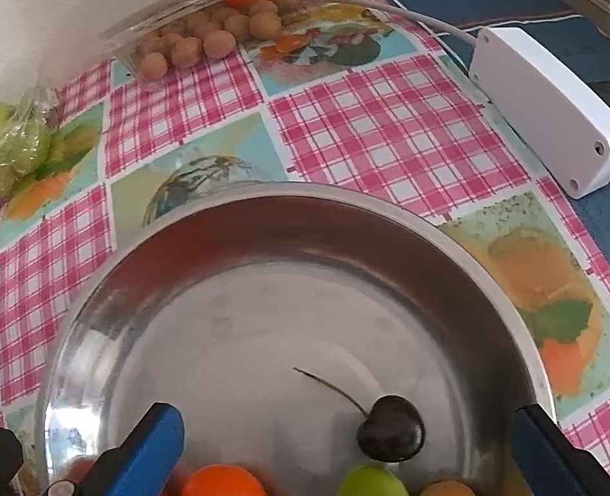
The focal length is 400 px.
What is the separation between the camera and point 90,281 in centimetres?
17.7

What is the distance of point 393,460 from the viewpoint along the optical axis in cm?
13.4

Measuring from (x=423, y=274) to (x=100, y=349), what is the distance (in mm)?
162

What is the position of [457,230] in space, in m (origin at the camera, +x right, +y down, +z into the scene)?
(0.076, -0.010, 0.189)

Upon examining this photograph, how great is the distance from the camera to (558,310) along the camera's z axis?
161mm

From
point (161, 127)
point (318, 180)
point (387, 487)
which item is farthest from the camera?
point (161, 127)

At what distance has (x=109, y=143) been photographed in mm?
266

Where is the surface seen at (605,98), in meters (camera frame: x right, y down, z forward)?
(0.174, -0.097, 0.173)

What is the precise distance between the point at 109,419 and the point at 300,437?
102 mm

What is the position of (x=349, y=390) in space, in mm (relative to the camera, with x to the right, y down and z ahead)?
(19, 62, 164)

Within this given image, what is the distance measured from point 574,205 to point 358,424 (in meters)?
0.167

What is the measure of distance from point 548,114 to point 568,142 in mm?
19

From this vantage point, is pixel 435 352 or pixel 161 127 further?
pixel 161 127

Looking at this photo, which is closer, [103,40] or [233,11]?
[103,40]

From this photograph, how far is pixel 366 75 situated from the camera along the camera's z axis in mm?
247

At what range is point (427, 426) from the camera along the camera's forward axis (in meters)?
0.149

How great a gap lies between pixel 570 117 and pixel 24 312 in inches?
13.89

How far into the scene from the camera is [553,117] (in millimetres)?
178

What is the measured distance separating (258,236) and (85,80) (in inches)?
12.04

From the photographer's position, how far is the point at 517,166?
0.660 feet

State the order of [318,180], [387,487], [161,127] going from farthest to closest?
[161,127]
[318,180]
[387,487]

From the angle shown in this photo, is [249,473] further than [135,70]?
No

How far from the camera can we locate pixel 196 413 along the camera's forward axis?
17.2cm
